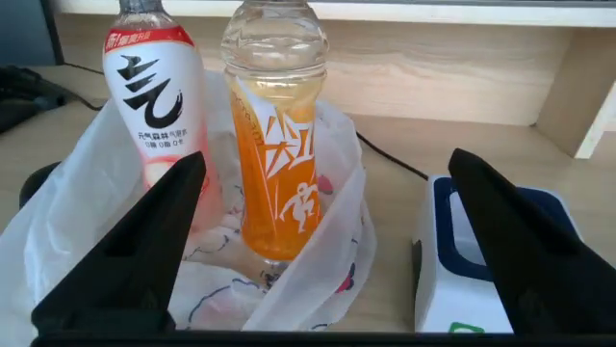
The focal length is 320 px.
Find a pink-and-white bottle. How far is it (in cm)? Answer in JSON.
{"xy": [152, 66], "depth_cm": 20.3}
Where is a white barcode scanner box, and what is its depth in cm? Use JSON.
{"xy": [458, 306], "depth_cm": 19.0}
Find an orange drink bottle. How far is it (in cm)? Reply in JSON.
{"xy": [274, 41], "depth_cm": 16.6}
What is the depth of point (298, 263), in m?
0.219
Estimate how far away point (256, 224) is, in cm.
23.9
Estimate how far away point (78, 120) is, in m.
0.498
